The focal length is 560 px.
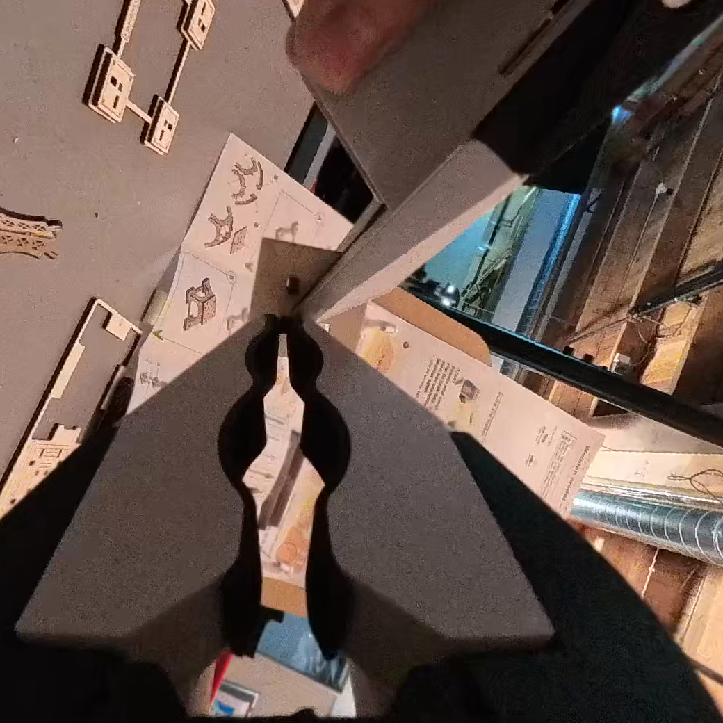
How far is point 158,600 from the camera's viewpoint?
0.063 metres

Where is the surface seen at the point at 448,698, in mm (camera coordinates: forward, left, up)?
(59, -8, -35)

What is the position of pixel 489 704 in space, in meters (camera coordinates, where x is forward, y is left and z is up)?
(0.060, -0.012, -0.036)

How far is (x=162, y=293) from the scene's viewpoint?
38.4 cm

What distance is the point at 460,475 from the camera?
0.289 ft

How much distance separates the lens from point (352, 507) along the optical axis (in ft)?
0.263

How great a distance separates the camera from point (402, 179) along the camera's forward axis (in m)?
0.131

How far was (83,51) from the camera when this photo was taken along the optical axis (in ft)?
0.710

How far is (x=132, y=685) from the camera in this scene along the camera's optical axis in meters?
0.055

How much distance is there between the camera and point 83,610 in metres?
0.061

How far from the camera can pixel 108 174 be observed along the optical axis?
0.877 feet
